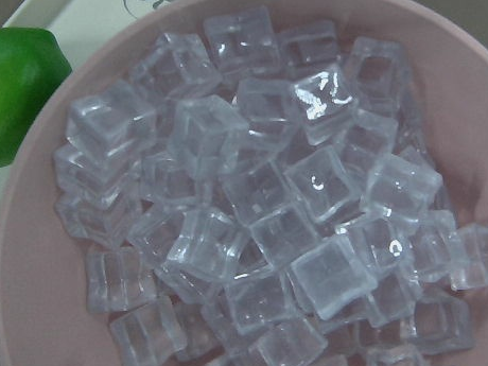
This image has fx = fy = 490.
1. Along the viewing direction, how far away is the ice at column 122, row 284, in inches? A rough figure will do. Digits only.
8
